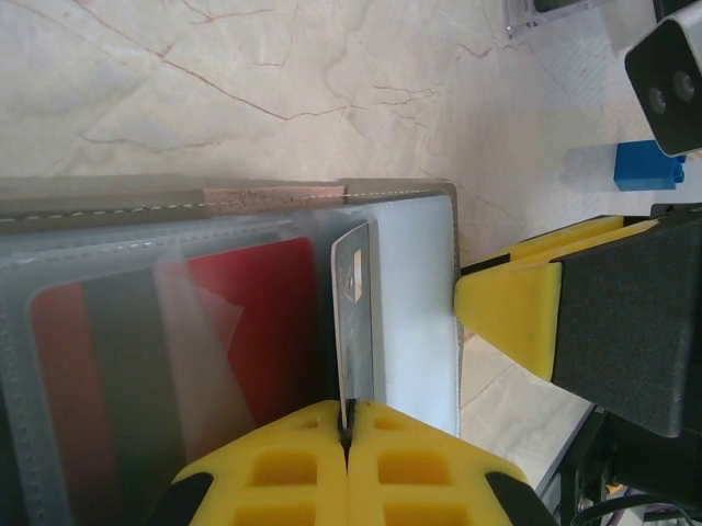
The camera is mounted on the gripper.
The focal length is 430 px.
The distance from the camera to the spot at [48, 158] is 6.8 cm.
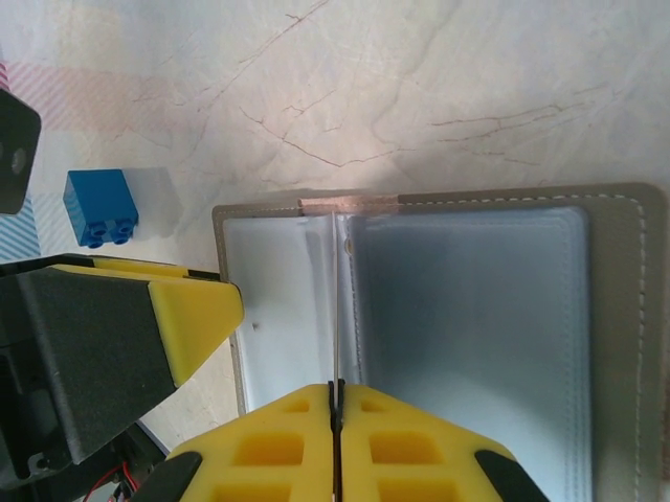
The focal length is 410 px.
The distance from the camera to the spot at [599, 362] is 8.8 cm.
